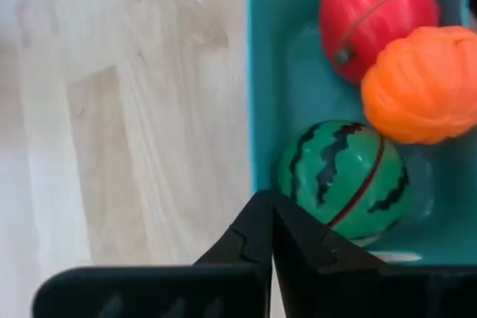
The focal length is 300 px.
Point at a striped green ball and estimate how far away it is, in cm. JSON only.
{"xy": [343, 179], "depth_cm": 12.5}
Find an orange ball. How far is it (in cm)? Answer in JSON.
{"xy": [432, 84], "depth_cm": 10.9}
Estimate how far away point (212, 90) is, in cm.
20.8
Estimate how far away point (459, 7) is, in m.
0.139
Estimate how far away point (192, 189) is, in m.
0.201
